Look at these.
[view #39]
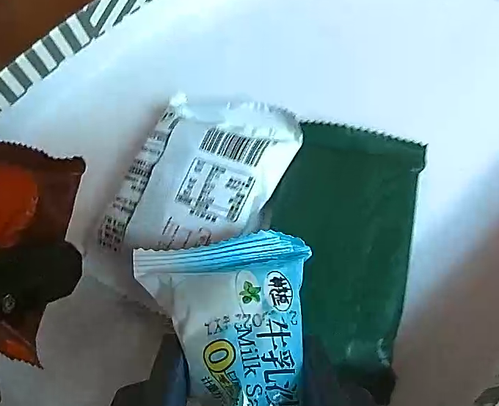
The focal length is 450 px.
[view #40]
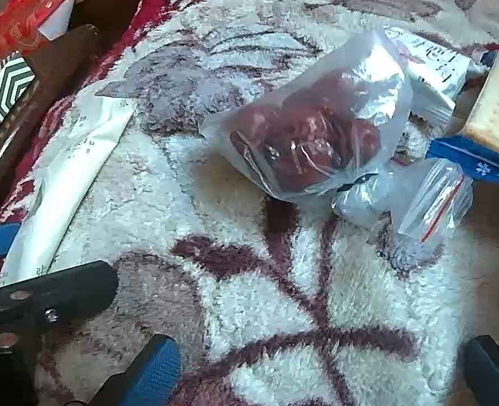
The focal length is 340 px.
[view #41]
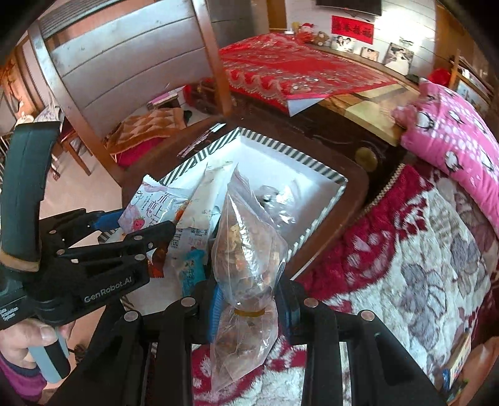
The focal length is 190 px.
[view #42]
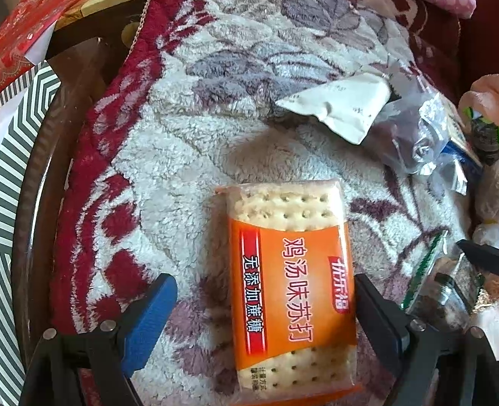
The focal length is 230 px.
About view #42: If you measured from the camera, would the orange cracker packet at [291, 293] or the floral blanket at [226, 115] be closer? the orange cracker packet
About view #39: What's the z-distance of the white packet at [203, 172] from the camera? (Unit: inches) 6.1 inches
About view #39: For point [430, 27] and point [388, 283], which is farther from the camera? point [430, 27]
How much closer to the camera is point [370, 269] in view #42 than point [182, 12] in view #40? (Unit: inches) 5.9 inches
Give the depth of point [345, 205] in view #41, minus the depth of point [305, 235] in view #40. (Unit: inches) 5.6 inches
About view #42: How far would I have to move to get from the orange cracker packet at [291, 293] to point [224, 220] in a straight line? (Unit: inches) 2.1 inches
